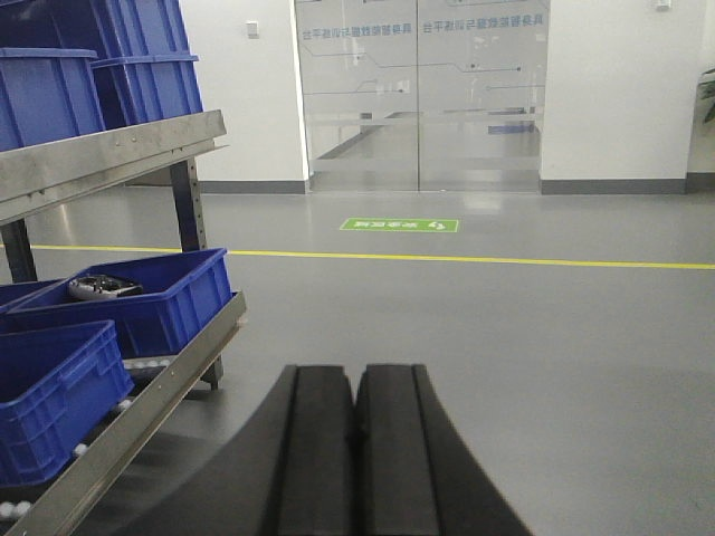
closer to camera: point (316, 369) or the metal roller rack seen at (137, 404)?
Point (316, 369) is the nearer one.

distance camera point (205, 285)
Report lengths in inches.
That's 60.0 inches.

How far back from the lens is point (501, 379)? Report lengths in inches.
I'd estimate 69.6 inches.

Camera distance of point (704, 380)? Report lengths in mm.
Estimated at 1698 millimetres.

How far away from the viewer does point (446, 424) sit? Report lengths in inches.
4.0 inches.

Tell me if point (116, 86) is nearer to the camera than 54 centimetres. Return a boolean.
False

